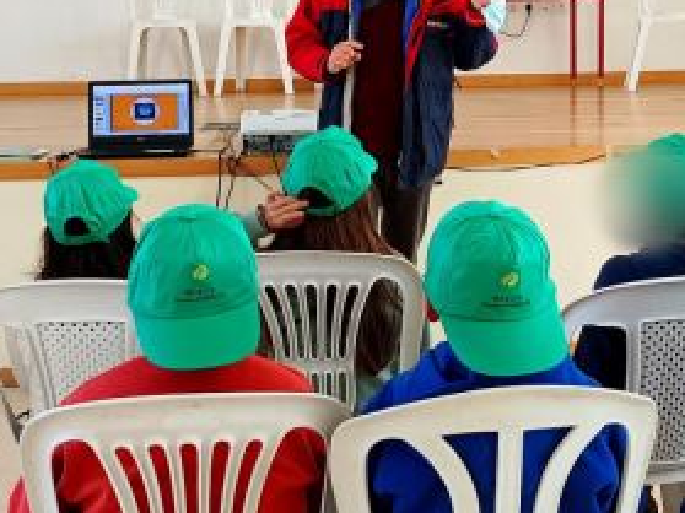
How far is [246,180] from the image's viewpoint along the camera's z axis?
4.75 meters

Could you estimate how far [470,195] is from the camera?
4.98 meters

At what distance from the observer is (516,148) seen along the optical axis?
511cm

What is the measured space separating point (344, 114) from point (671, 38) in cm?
569

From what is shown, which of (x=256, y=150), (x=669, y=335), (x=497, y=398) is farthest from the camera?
(x=256, y=150)

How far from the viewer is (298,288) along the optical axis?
2.76 meters

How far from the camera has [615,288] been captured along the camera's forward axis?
2.48m

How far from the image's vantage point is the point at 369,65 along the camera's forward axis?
4333mm

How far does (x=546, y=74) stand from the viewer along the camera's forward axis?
9.50m

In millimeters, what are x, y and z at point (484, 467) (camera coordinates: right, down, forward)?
(157, 233, 1746)

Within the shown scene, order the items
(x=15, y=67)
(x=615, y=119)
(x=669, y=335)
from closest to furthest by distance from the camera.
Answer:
(x=669, y=335) < (x=615, y=119) < (x=15, y=67)

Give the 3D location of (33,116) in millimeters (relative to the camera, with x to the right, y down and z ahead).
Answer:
(-1426, -645, 7262)

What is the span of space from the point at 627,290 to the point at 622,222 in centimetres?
45

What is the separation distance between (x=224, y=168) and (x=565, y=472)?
3056 millimetres

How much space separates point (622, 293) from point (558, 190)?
8.64 ft

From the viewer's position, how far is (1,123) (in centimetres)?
678

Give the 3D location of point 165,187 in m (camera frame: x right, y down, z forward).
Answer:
(-0.53, -0.21, 4.76)

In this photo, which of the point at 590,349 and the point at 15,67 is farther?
the point at 15,67

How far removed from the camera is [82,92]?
889cm

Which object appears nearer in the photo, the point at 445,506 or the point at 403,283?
the point at 445,506

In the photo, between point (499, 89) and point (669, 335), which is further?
point (499, 89)

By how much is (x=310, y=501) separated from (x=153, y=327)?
28 cm

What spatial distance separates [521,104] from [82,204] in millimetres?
5158
